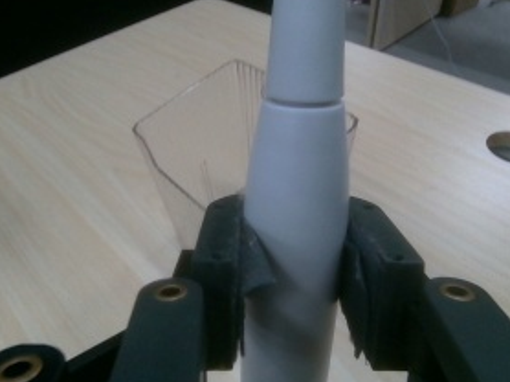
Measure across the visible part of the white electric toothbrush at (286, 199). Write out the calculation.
True size ≈ 2.3 cm
Opposite edges: (244, 199), (347, 200)
Size in the image = √((347 - 244)² + (200 - 199)²) = 103 px
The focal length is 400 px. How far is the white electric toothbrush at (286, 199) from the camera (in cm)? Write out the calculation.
Distance = focal length × true size / size in the image = 400 × 2.3 / 103 = 8.9 cm
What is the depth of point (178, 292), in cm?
7.0
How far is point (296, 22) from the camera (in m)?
0.077
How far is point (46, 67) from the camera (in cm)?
54.7
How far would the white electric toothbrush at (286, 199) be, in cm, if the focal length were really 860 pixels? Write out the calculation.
Distance = focal length × true size / size in the image = 860 × 2.3 / 103 = 19.2 cm
